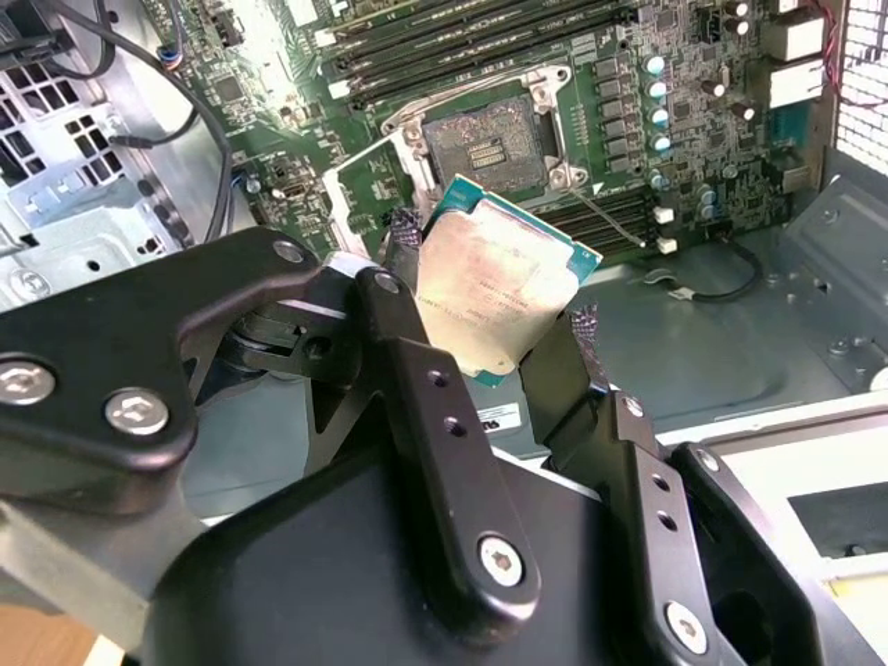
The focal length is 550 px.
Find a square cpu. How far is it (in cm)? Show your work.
Pixel: (500, 294)
Edges: (417, 247), (550, 323)
Span in the image = sqrt((550 - 417)**2 + (323 - 247)**2) = 153 px
Actual span ~ 4.2 cm
Depth = focal length * actual span / span in the image = 550 * 4.2 / 153 = 15.1 cm
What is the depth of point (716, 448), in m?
0.222
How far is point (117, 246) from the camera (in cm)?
25.2
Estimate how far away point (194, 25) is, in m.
0.272
